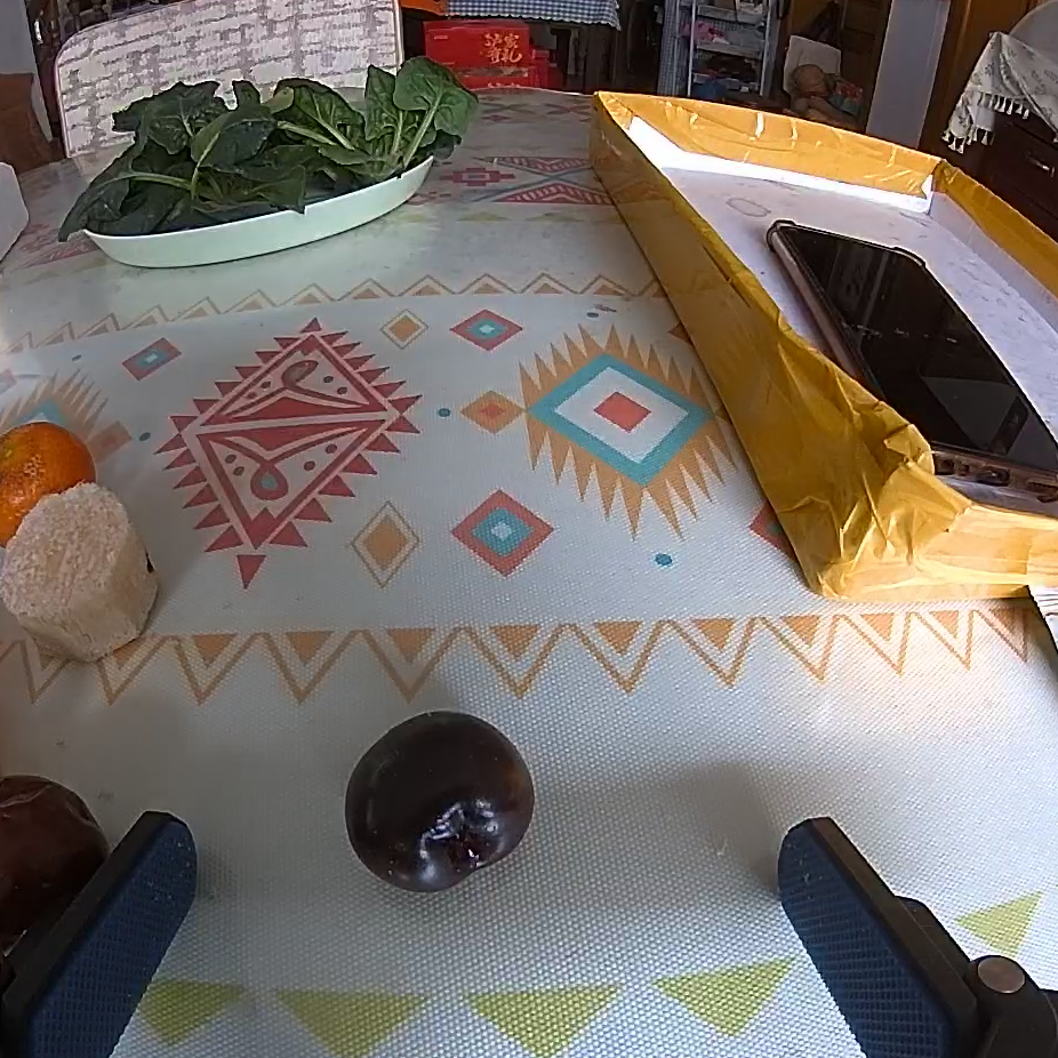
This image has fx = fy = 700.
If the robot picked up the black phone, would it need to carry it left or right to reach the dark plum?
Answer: left
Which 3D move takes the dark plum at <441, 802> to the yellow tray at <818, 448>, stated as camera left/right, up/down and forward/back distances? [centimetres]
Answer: right: 7.6, up: 6.2, forward: 3.6
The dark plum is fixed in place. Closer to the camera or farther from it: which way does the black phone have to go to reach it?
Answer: closer
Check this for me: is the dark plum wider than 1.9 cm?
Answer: yep
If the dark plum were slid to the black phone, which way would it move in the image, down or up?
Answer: up
